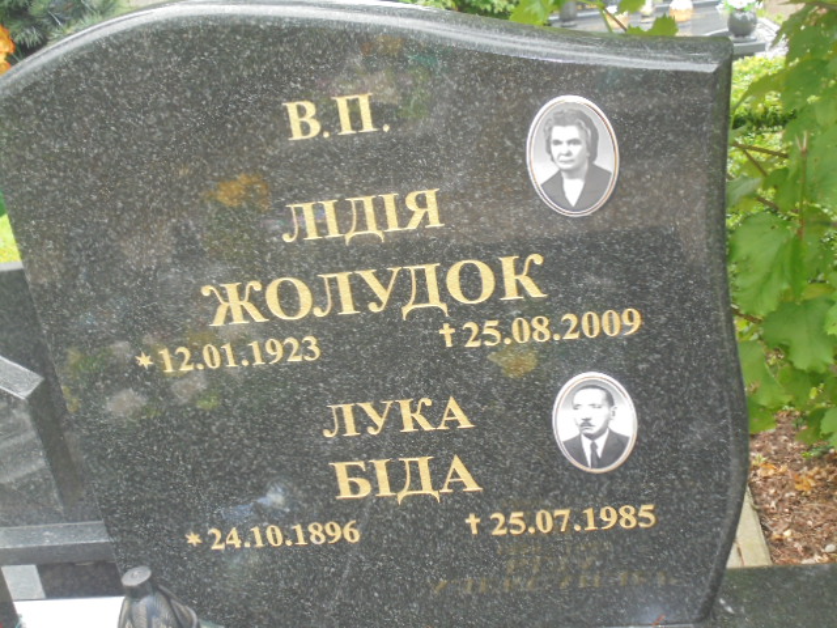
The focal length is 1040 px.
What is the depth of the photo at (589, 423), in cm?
110.0
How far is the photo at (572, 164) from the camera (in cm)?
100.0
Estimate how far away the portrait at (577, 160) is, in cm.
100.2
